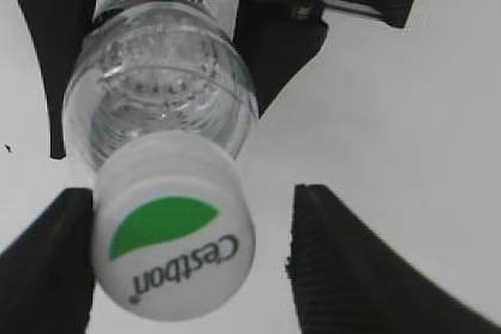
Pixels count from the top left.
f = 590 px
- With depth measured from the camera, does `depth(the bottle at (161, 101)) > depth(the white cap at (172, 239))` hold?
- yes
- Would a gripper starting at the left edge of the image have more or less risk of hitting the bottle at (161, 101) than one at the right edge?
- more
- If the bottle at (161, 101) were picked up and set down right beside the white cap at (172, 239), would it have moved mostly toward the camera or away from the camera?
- toward the camera
